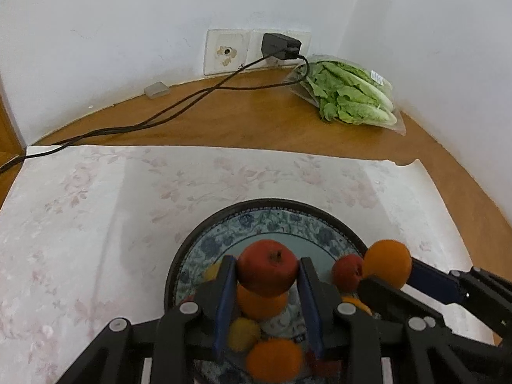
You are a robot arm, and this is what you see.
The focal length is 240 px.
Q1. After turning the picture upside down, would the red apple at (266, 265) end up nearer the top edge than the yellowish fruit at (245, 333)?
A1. no

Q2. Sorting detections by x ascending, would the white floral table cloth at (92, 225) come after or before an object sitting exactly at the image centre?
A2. before

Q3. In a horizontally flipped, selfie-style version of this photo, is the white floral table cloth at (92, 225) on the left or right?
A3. right

